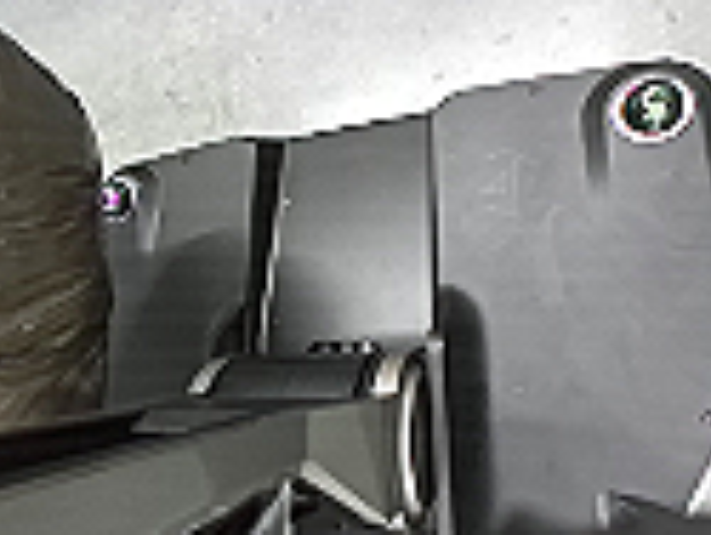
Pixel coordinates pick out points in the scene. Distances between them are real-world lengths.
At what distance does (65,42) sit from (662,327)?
1.175m

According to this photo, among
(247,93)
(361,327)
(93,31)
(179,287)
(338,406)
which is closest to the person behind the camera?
(338,406)

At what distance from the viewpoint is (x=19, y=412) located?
0.321 metres

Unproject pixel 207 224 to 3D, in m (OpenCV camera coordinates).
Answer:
(-0.149, -0.043, 0.526)

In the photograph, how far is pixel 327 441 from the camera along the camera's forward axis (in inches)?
10.05

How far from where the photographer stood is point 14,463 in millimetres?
175

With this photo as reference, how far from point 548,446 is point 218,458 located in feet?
0.857

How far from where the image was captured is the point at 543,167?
403mm

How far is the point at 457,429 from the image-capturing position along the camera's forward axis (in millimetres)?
376

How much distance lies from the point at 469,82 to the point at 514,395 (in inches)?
20.42

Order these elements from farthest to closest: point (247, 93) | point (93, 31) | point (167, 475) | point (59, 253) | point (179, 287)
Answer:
point (93, 31) > point (247, 93) > point (179, 287) > point (59, 253) > point (167, 475)

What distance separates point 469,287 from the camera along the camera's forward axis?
15.76 inches

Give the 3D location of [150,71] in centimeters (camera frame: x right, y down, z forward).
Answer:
(-37.8, -36.4, 96.4)

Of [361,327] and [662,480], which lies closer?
[662,480]

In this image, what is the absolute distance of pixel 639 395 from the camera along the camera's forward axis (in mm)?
350

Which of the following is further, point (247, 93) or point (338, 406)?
point (247, 93)

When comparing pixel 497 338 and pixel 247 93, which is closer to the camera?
pixel 497 338

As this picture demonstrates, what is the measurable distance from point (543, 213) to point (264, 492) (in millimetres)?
295

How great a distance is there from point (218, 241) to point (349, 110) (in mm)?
386

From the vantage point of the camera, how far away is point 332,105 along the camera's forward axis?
817 mm

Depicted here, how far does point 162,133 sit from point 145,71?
5.39 inches

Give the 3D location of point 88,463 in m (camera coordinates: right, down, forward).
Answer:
(-0.075, 0.056, 0.148)

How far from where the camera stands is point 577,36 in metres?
0.690
